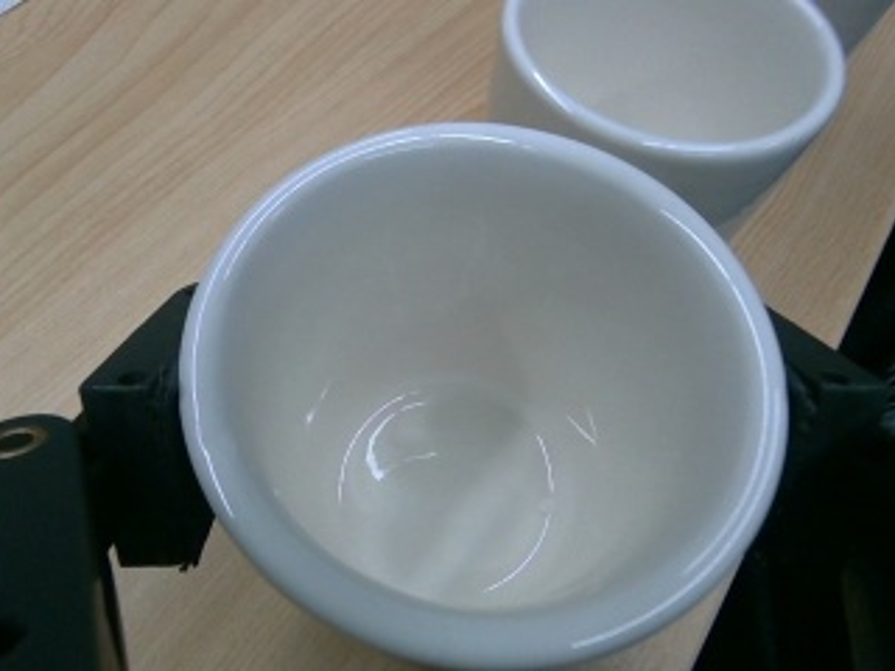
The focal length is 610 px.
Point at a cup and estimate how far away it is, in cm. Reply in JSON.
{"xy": [482, 384], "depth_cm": 11.5}
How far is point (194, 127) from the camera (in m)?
0.191
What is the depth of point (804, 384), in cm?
7.8
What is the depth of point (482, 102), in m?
0.201
